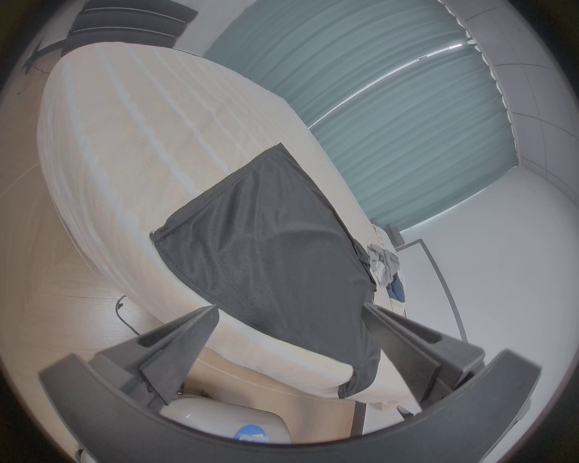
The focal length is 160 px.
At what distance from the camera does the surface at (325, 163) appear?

About 980mm

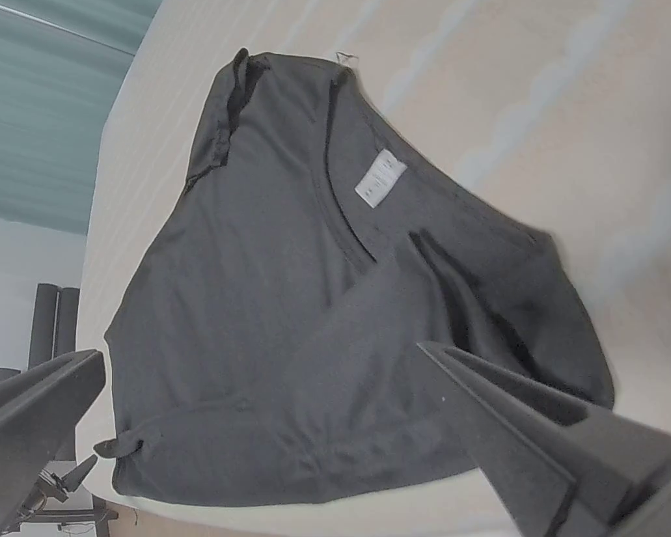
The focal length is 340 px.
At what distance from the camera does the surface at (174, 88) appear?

About 517mm

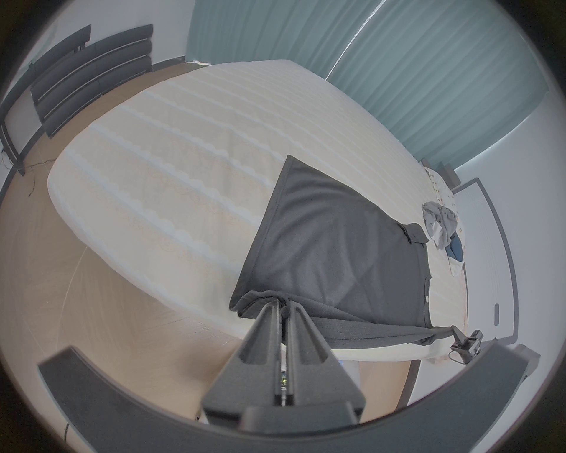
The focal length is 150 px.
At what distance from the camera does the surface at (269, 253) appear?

About 219mm

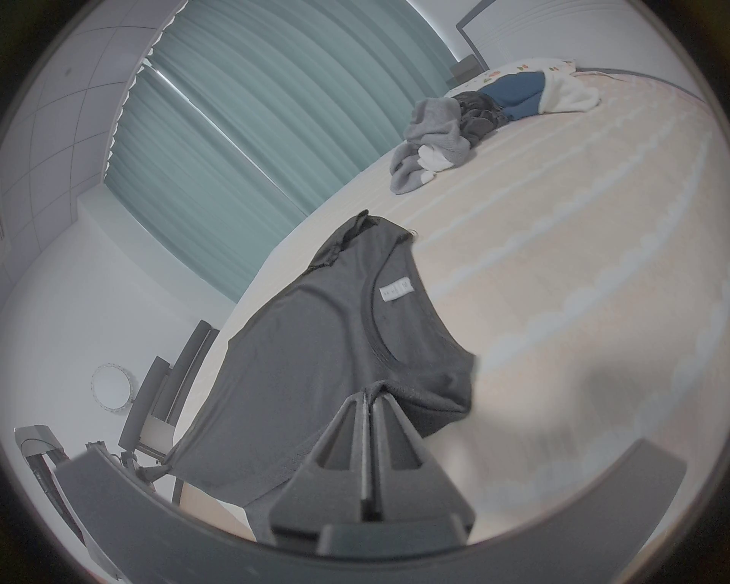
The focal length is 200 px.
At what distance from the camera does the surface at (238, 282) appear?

About 2185mm

